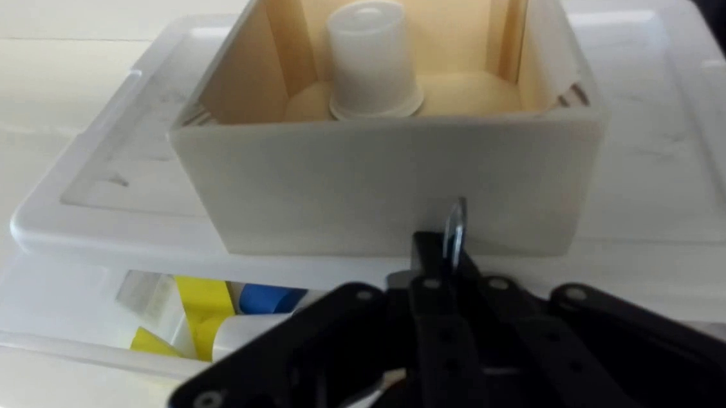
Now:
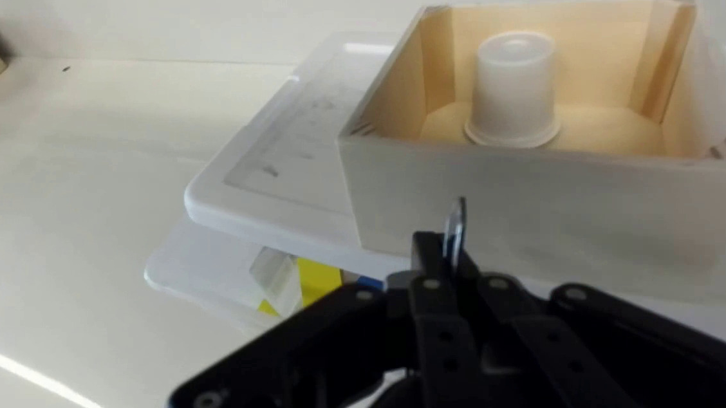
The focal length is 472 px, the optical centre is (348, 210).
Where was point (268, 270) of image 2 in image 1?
[141, 293]
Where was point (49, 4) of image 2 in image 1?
out of view
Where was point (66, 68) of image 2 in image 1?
out of view
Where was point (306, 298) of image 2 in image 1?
[191, 319]
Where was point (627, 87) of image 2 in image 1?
[483, 50]
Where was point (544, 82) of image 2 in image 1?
[398, 50]
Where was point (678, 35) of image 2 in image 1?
out of view
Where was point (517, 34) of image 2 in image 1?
[365, 2]
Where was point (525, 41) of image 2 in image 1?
[374, 9]
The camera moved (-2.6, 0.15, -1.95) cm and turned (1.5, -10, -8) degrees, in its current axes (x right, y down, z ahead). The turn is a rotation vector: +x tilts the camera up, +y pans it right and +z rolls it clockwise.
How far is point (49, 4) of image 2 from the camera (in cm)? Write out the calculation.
In image 1: out of view, so can't triangulate
Depth by eye ≈ 68.6 cm
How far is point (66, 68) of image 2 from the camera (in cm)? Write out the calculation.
In image 1: out of view, so can't triangulate
Depth by eye ≈ 76.0 cm
